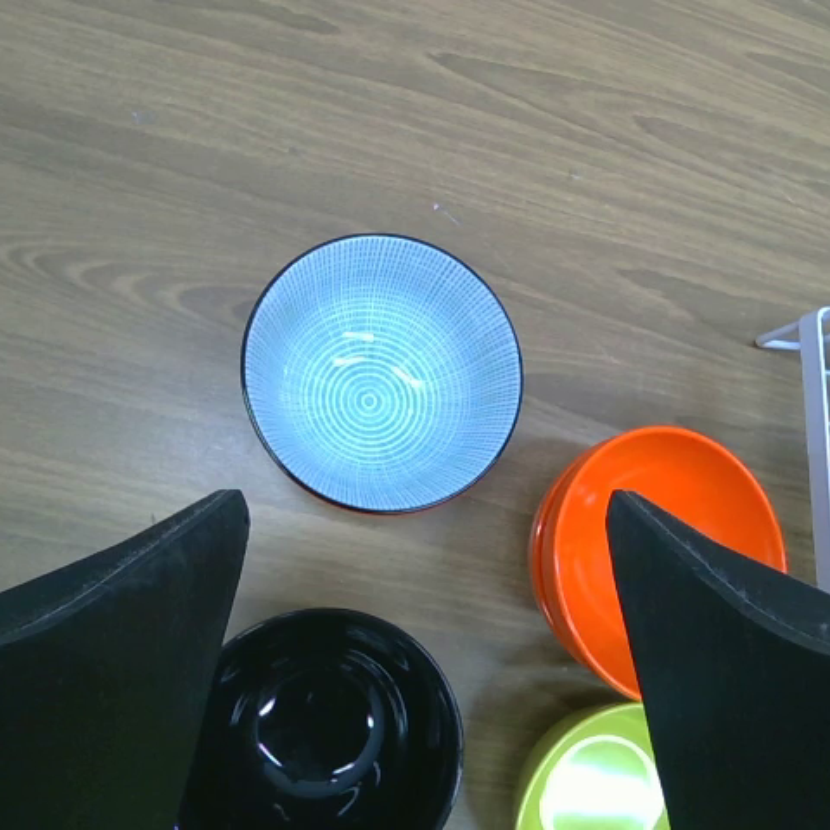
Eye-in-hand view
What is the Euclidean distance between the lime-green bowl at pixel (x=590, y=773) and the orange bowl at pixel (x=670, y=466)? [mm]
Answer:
156mm
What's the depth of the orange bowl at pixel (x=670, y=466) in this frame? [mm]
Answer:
299mm
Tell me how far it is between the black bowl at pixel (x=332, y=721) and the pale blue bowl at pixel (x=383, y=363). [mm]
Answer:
160mm
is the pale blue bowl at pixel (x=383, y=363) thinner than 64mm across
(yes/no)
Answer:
no
